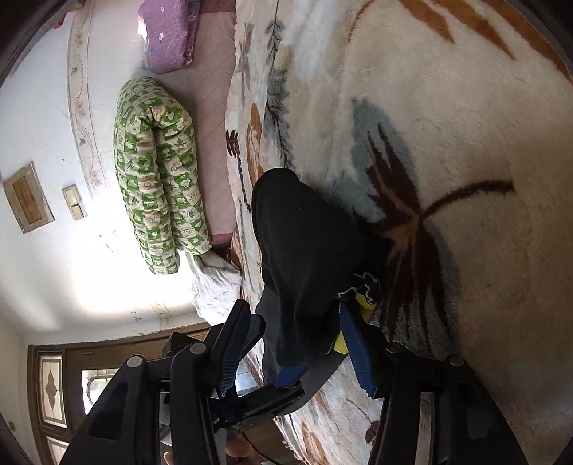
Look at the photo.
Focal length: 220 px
Where along the depth axis is point (246, 381), counting from the camera? Report lengths in metres. Answer: About 1.118 m.
How far is point (193, 238) from me, looking through this camera? Report lengths in metres. Answer: It's about 0.588 m away.
how about point (361, 335), is it farther than 0.04 m from the camera Answer: yes
